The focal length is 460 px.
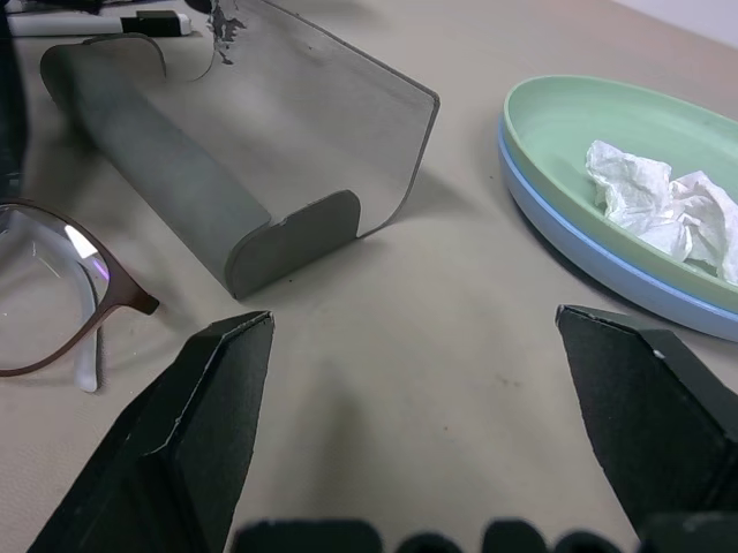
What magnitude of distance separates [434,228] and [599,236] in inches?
2.51

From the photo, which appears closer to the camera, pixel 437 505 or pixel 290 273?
pixel 437 505

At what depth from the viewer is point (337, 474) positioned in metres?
0.120

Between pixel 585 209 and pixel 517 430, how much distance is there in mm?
81

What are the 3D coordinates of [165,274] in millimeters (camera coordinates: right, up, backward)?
(-69, 0, -157)

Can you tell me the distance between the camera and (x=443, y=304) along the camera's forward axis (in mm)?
169

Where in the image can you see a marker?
[92,22]

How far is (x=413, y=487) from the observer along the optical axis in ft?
0.398

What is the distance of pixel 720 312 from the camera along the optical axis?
14.9cm

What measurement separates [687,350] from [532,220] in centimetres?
12.5

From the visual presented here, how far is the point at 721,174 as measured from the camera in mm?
257

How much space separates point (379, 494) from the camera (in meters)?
0.118

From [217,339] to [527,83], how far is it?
0.204m

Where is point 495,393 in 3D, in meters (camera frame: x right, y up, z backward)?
(0.042, -0.038, -0.146)

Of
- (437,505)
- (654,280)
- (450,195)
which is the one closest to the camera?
(437,505)

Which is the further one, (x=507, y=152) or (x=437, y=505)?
(x=507, y=152)

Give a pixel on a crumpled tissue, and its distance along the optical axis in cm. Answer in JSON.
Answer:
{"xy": [663, 207], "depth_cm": 17.7}

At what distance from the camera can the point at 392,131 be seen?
0.572 feet

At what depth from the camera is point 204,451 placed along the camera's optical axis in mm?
66
